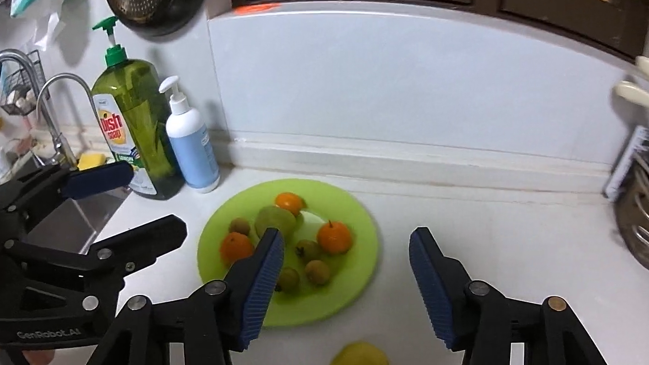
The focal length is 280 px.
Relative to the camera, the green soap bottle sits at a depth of 0.30 meters.
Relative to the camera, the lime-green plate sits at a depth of 0.38 meters.
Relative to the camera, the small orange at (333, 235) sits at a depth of 0.31 meters.
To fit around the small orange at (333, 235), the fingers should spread 0.04 meters.
